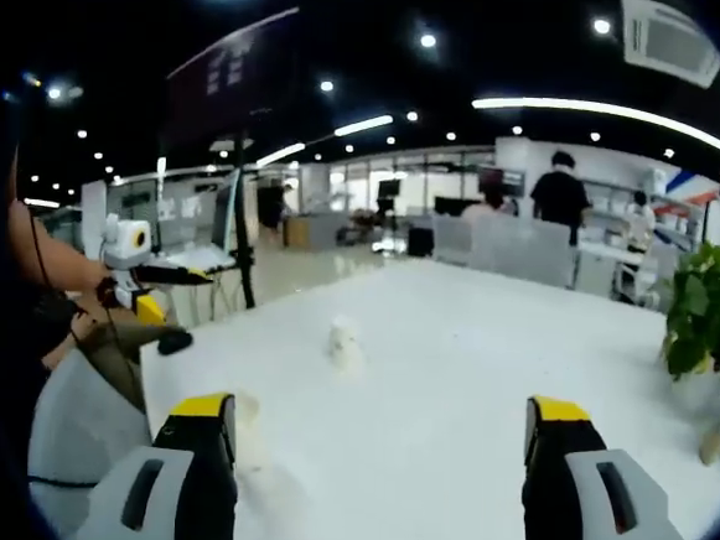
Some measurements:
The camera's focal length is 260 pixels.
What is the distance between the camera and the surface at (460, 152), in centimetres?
510.5

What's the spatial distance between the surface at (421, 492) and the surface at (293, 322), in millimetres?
498

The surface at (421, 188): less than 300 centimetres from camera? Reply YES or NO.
NO

